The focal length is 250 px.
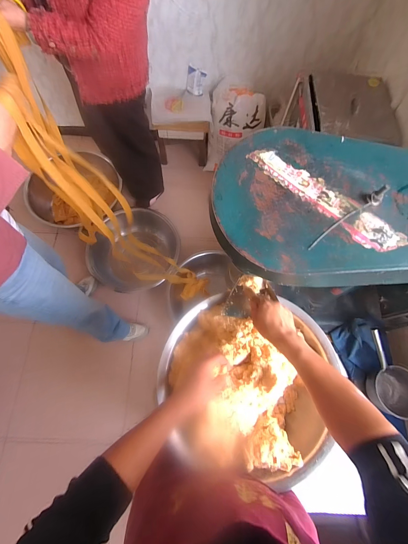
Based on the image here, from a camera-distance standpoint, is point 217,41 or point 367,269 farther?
point 217,41

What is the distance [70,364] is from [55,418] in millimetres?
283

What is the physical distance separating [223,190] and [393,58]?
1.430m

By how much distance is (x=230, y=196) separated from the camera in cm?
43.3

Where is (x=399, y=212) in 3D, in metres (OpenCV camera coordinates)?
(0.335, -0.102, 0.430)

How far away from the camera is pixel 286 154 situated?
458 millimetres

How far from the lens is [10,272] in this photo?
0.751 m

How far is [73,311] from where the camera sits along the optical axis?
3.333ft

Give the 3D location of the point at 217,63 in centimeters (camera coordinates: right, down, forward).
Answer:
(8.1, -126.7, 152.3)

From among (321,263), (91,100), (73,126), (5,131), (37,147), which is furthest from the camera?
(73,126)

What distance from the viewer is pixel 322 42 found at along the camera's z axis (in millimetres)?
1363

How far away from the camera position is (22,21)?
2.503 ft

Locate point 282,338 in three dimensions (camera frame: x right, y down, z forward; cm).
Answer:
(15.8, 13.5, 50.6)

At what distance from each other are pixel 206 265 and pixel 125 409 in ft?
3.161

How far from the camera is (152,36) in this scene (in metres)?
1.358

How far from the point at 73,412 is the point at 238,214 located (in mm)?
1536

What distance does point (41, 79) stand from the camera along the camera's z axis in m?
1.593

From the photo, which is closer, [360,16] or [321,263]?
[321,263]

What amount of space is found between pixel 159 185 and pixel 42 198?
801 millimetres

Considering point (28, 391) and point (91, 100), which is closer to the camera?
point (91, 100)

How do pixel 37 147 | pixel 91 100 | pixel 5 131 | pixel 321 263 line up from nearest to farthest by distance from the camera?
pixel 321 263 < pixel 5 131 < pixel 37 147 < pixel 91 100

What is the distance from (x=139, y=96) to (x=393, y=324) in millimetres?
1314

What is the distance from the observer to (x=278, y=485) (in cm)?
56.8
